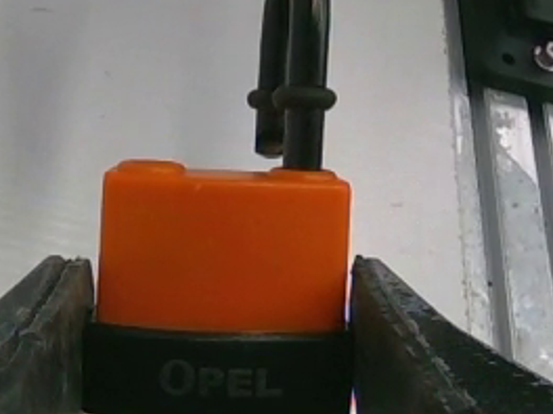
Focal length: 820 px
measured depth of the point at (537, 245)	13.0 inches
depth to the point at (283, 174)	5.3 inches
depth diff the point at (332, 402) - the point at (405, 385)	1.5 inches
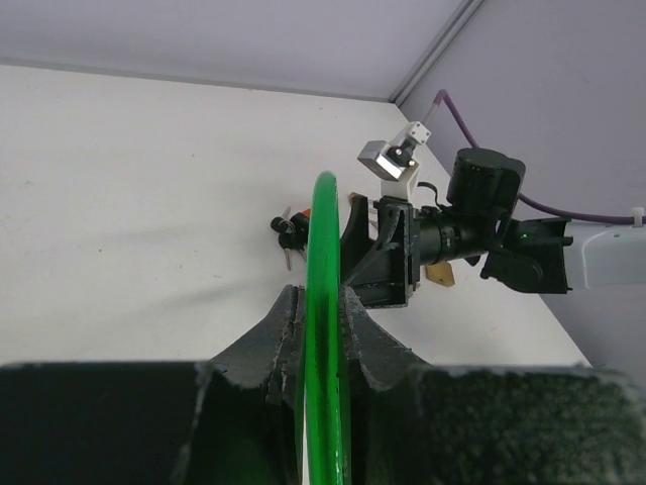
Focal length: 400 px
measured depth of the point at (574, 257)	14.5 inches
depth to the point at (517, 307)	27.7 inches
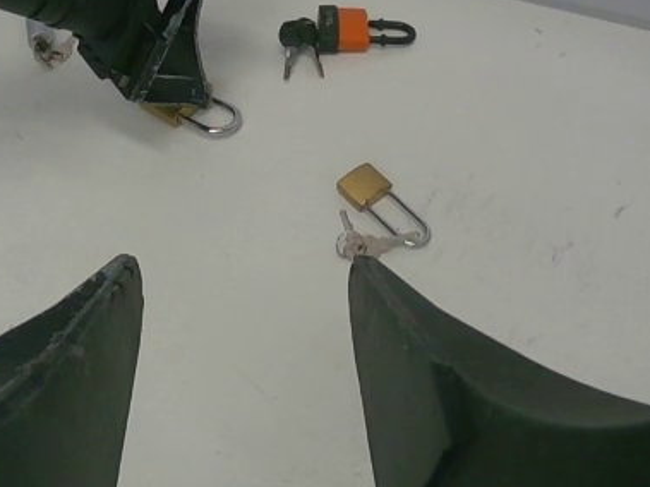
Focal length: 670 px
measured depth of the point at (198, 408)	15.5 inches
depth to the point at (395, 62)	22.0 inches
